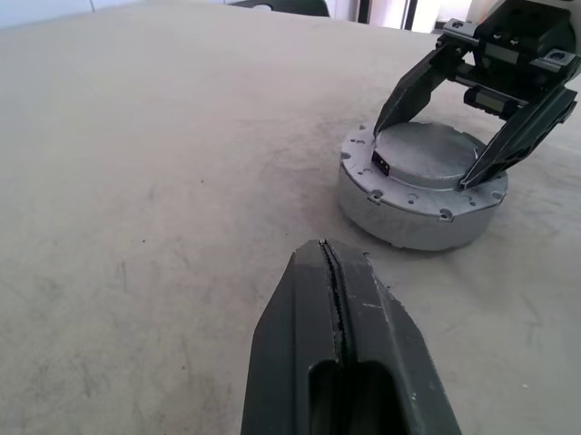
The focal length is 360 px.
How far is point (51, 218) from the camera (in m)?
0.207
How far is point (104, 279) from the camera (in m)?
0.176
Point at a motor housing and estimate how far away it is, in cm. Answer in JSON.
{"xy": [408, 222], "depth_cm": 18.0}
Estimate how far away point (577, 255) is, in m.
0.192
